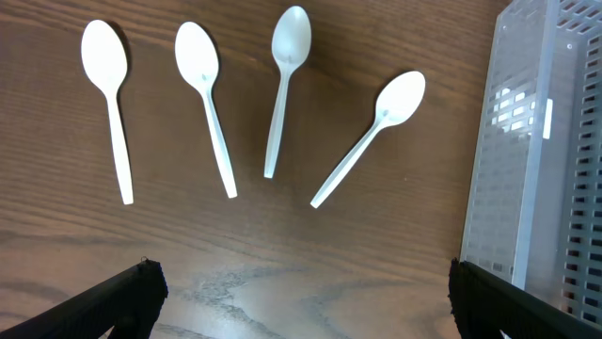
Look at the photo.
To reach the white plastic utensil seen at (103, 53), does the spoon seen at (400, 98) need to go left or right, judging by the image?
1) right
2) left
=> 2) left
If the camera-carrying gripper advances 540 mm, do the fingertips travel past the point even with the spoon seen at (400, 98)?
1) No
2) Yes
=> 2) Yes
